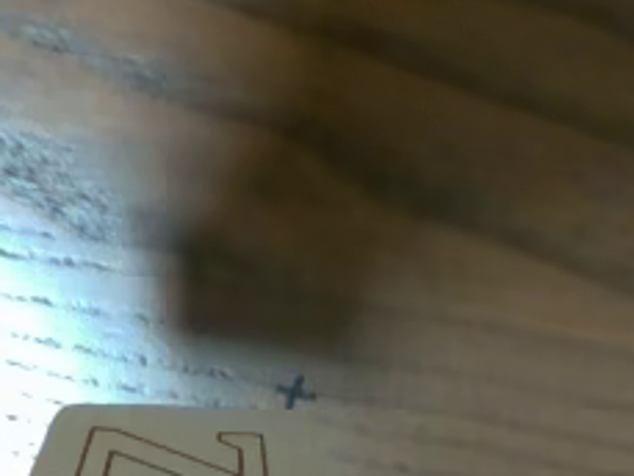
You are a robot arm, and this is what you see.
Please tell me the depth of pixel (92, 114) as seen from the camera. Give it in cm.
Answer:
The camera is 11.8 centimeters from pixel (92, 114).
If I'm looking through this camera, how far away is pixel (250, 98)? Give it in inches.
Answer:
Close to 4.7 inches.
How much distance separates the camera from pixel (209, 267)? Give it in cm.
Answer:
It's about 12.7 centimeters away.
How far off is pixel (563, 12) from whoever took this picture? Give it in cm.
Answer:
Pixel (563, 12) sits about 12.0 centimeters away.
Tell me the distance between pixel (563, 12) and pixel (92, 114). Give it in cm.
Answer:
That's roughly 6.1 centimeters.
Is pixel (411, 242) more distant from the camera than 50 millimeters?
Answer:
yep
